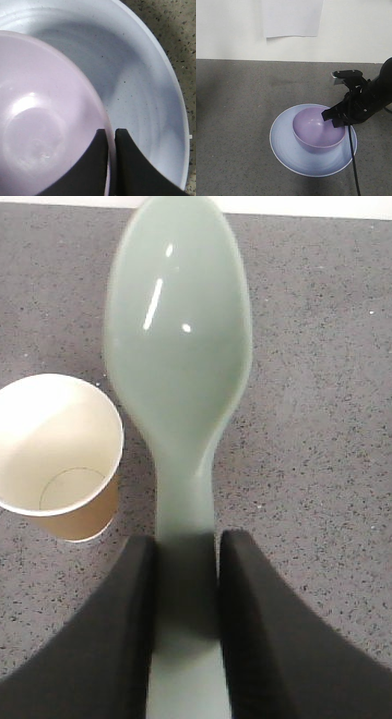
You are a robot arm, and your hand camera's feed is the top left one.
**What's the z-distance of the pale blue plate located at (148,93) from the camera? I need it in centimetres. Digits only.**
13.7

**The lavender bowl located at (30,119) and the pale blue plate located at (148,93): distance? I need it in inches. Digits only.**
3.4

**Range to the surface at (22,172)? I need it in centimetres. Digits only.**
16.0

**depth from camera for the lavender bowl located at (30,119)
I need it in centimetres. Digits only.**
16.0

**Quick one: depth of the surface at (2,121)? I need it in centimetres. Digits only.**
16.3

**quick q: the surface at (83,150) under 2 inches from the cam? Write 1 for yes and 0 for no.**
0

